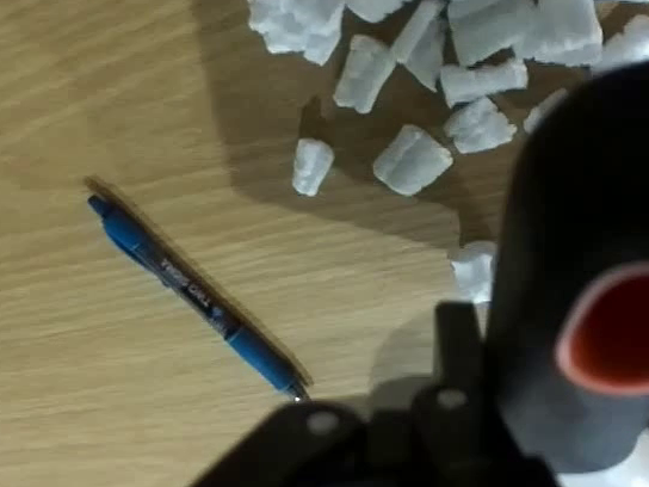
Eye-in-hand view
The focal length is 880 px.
What's the depth of the blue pen seen at (196, 296) in this frame? (in millimetres) Roughly is fine.
about 415 millimetres
Between pixel (19, 365) and pixel (104, 205), which is at greater depth?
pixel (19, 365)
What depth would a depth sensor at the camera report for pixel (55, 291)? (in millimetres) Roughly is fine.
about 448 millimetres
